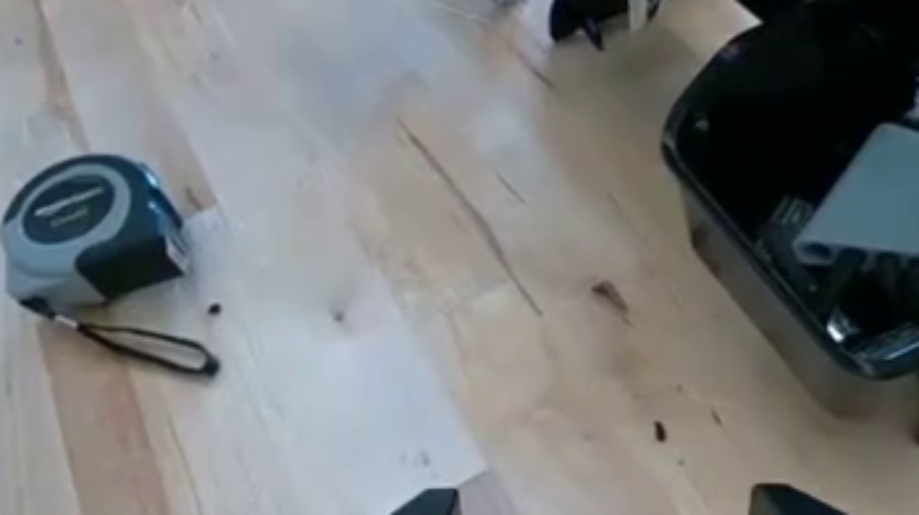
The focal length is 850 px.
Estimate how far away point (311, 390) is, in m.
0.311
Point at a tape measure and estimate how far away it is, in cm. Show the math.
Pixel: (93, 227)
Endpoints: (13, 298), (186, 255)
Size in pixels = sqrt((186 - 13)^2 + (298 - 255)^2) = 178 px
Physical size ≈ 6.7 cm
Depth = focal length * physical size / size in pixels = 850 * 6.7 / 178 = 32.0 cm
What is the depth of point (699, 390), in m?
0.290
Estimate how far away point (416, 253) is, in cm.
34.1
